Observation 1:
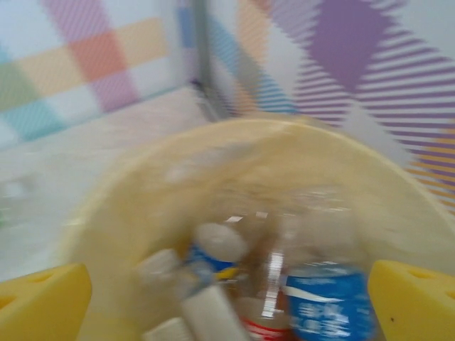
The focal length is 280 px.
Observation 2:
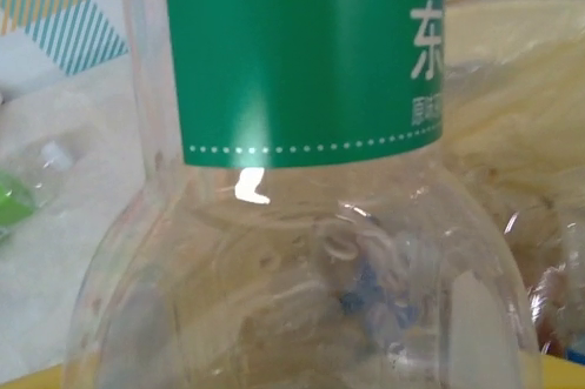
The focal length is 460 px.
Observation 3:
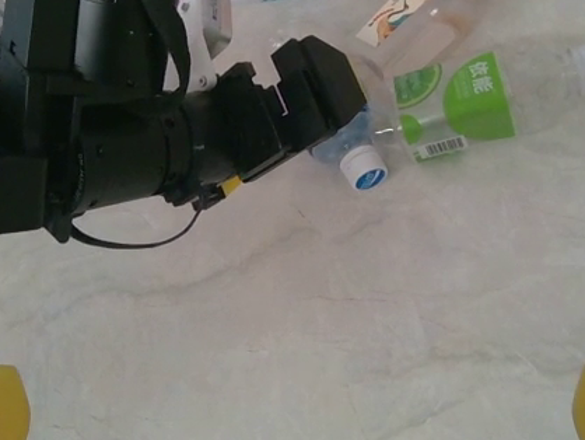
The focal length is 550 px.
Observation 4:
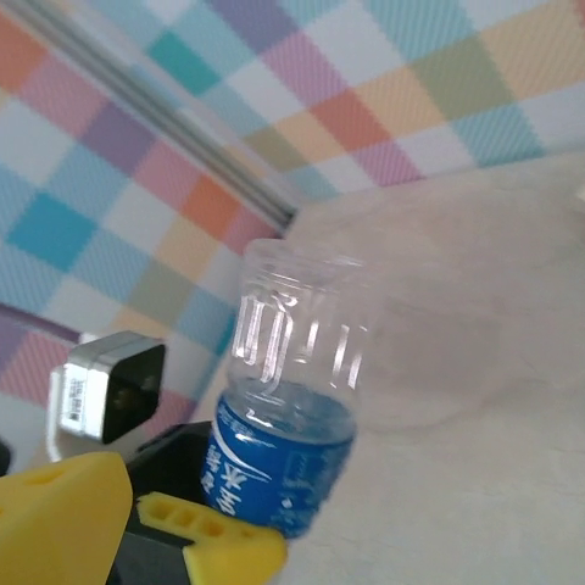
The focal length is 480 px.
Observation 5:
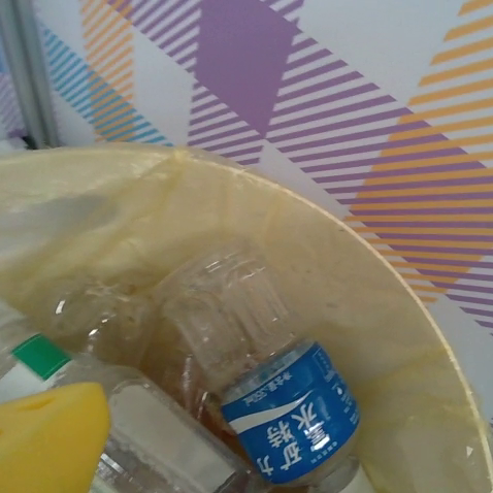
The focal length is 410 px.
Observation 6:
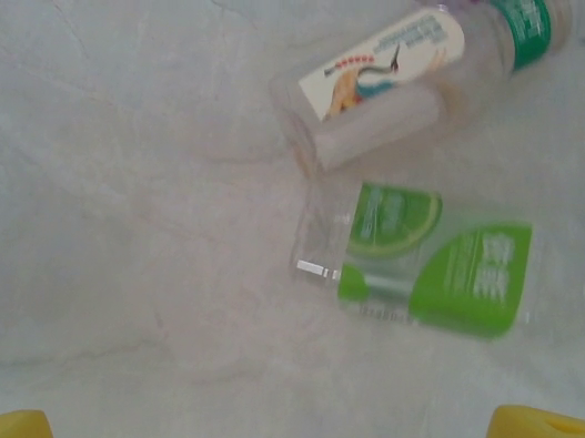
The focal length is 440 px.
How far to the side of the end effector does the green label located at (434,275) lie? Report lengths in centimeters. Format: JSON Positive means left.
{"left_cm": -6.9}
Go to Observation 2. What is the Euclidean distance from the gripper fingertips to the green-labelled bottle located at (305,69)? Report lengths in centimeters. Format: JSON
{"answer_cm": 6.2}
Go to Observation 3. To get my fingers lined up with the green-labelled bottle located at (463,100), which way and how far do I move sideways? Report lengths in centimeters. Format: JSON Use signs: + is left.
{"left_cm": -11.4}
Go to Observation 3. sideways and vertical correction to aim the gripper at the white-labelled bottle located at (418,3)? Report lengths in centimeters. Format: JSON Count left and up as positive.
{"left_cm": -9.6, "up_cm": 1.0}
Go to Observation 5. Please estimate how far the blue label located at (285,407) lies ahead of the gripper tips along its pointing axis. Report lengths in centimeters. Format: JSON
{"answer_cm": 7.1}
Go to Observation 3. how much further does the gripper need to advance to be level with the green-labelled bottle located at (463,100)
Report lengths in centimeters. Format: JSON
{"answer_cm": 29.0}
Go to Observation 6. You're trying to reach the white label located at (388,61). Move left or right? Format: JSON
{"answer": "right"}
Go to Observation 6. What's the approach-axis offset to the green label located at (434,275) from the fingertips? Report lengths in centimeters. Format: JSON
{"answer_cm": 9.2}
